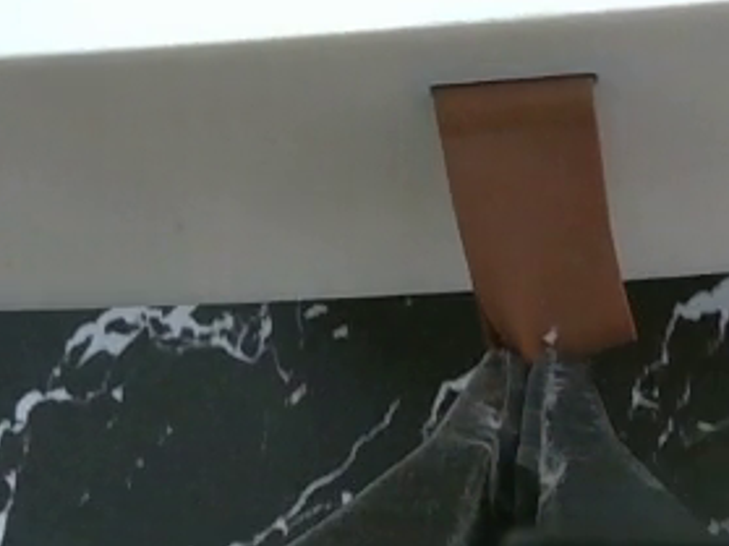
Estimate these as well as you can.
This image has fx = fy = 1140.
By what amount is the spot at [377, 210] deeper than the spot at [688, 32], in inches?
1.8 in

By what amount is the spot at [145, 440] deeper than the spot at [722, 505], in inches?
2.1 in

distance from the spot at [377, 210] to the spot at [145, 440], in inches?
8.3 in

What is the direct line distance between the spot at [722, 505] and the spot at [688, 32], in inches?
8.4 in

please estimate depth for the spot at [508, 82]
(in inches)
5.4 in

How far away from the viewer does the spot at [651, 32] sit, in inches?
4.9 in

